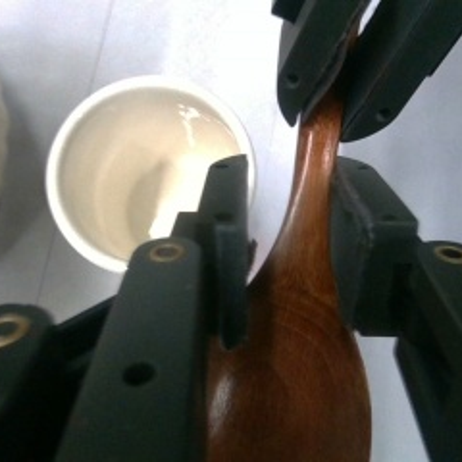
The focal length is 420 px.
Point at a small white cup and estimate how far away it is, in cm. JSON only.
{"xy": [151, 129], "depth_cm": 15.3}
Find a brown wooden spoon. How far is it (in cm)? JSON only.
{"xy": [287, 389], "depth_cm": 8.5}
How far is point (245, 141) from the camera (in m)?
0.13
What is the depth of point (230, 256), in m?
0.08
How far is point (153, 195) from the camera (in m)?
0.19
